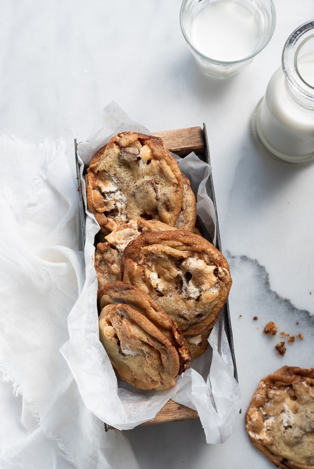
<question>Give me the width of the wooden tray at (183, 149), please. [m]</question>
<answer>Just about 0.117 m.</answer>
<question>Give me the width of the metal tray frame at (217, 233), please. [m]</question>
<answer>Just about 0.114 m.</answer>
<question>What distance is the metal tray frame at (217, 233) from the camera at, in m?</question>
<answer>The depth is 0.579 m.</answer>
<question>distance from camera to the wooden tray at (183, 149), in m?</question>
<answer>0.605 m.</answer>
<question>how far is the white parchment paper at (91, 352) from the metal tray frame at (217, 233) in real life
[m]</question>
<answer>My estimate is 0.142 m.</answer>
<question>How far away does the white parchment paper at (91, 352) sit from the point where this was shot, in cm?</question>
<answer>Looks like 56.8 cm.</answer>
